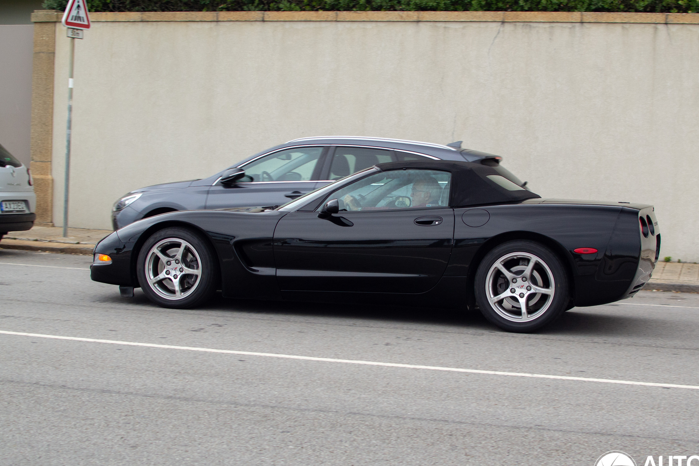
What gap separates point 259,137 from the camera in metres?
13.0

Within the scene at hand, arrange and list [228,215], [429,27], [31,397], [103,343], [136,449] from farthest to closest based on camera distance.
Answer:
[429,27] > [228,215] > [103,343] > [31,397] > [136,449]

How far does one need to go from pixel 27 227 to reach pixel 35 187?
10.3 feet

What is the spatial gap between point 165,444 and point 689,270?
8679 millimetres

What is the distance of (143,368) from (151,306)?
2.18 m

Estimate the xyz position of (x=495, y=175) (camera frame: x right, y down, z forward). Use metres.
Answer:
(1.26, -0.50, 6.77)

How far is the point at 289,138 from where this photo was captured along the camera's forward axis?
1279 cm

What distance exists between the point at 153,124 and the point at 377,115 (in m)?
3.90

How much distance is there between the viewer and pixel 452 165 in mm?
6613

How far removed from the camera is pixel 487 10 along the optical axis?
39.9 feet

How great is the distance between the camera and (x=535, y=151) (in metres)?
11.8

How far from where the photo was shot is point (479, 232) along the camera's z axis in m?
6.25

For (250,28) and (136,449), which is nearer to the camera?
(136,449)

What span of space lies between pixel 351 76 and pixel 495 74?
2282 mm

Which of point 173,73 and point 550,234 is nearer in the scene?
point 550,234

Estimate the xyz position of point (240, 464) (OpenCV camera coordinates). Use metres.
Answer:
(-0.49, 1.03, 3.54)

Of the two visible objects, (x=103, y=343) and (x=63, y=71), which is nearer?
(x=103, y=343)

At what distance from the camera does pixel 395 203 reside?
6.61 metres

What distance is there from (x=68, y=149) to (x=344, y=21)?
4686 mm

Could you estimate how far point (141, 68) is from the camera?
13.5 meters

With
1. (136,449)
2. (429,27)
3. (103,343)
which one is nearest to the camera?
(136,449)

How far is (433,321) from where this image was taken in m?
6.82

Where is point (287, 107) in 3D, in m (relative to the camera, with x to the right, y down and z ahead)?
(-1.00, -2.03, 12.80)
